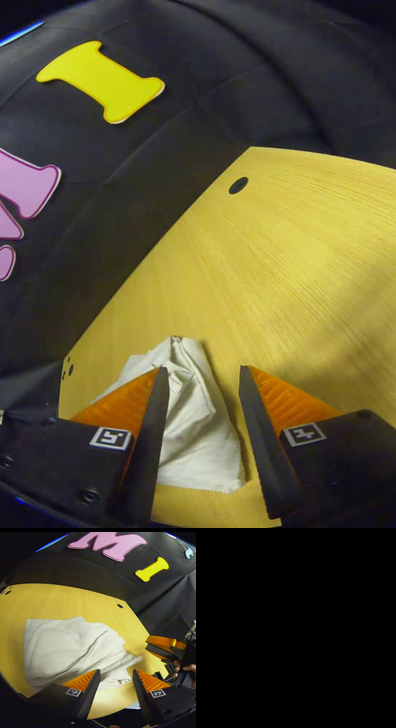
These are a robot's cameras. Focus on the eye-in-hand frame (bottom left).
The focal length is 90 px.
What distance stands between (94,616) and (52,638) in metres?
0.250

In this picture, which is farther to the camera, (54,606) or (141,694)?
(54,606)

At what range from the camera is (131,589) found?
55.0 centimetres

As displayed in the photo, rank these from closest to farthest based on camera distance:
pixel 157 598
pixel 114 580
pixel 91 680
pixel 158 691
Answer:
pixel 158 691
pixel 91 680
pixel 114 580
pixel 157 598

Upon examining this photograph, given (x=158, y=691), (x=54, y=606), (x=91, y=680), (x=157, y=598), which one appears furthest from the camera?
(x=157, y=598)

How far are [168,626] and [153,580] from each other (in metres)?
0.521

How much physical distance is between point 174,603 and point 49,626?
2.963 feet

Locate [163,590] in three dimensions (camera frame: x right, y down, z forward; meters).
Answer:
(0.544, -0.412, 0.528)

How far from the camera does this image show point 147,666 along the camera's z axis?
337 mm

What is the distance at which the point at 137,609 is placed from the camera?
79.3cm

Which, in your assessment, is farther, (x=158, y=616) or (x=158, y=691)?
(x=158, y=616)

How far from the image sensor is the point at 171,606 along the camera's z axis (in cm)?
54.9

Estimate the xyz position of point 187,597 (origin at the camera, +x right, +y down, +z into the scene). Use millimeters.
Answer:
(732, -335, 384)

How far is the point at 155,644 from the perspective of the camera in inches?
8.13

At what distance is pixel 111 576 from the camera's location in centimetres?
43.4

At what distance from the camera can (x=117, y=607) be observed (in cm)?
59.0

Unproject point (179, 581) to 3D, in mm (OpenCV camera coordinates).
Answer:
(655, -498, 381)

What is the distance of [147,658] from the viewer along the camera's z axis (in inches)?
14.91

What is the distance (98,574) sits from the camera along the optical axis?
16.37 inches

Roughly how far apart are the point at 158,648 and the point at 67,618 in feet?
1.135

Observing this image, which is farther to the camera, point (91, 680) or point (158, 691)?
point (91, 680)

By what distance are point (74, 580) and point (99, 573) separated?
0.155 meters

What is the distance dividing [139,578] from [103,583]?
251 millimetres
